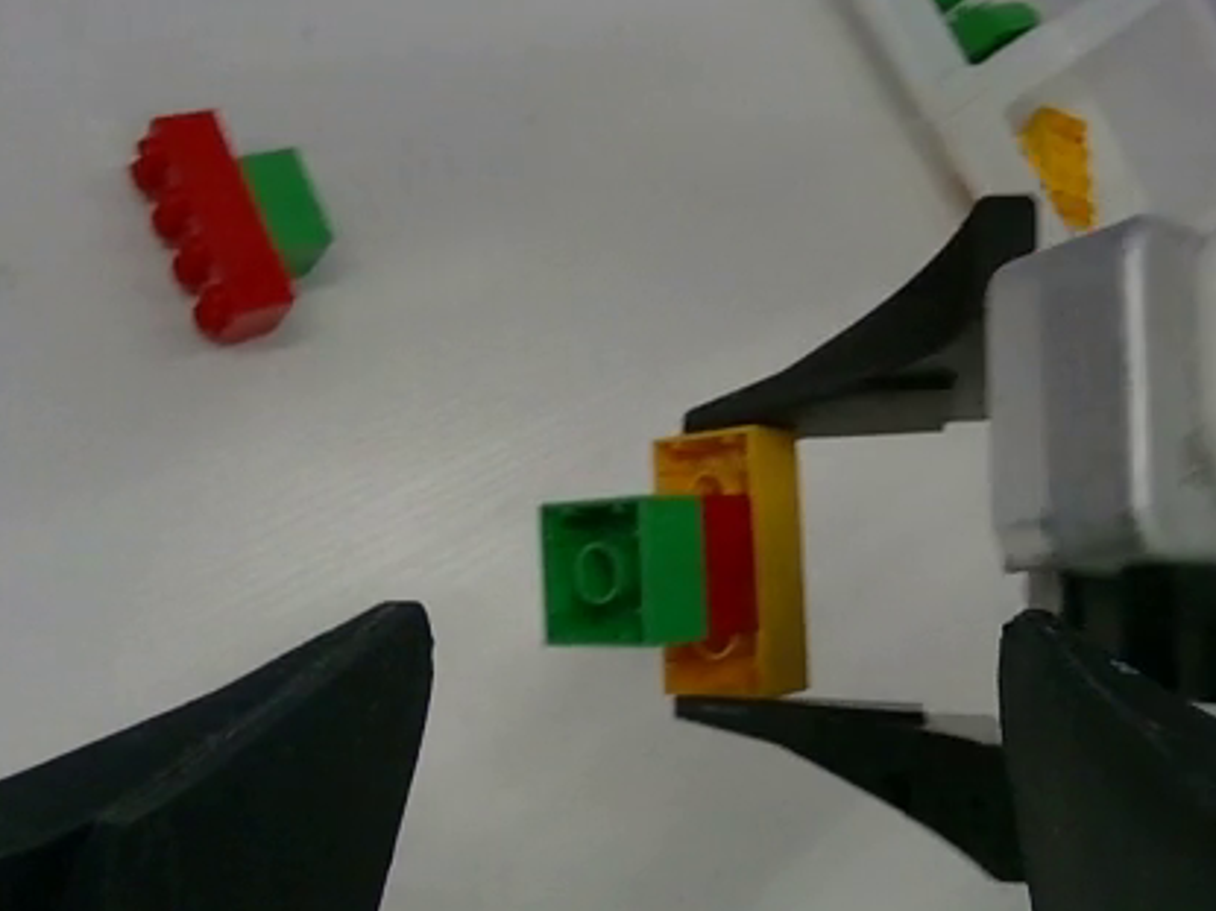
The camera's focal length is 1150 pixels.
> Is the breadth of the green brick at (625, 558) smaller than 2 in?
Yes
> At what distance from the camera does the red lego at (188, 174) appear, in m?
0.33 m or so.
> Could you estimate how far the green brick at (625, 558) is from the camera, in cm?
I'd estimate 24 cm.
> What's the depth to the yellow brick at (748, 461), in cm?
Its depth is about 27 cm.
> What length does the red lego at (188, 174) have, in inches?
Around 3 in, longest side.
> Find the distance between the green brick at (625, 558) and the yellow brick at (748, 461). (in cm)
It's about 4 cm.
